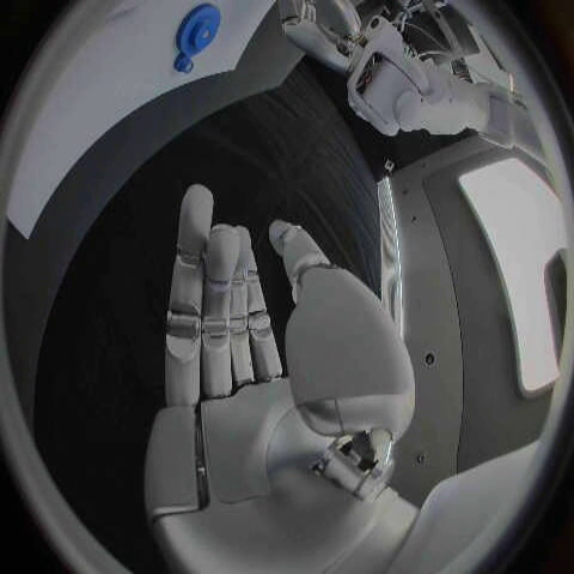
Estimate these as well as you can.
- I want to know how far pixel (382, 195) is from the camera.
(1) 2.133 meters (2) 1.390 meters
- 1
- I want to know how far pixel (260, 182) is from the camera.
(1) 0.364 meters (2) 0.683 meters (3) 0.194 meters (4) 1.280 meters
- 2
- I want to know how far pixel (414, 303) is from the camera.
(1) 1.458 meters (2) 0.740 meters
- 1
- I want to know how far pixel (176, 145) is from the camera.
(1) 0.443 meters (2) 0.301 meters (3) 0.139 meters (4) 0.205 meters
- 1
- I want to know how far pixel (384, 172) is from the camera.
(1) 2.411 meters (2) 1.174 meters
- 1
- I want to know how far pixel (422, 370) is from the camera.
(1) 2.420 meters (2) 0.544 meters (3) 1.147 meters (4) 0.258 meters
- 3
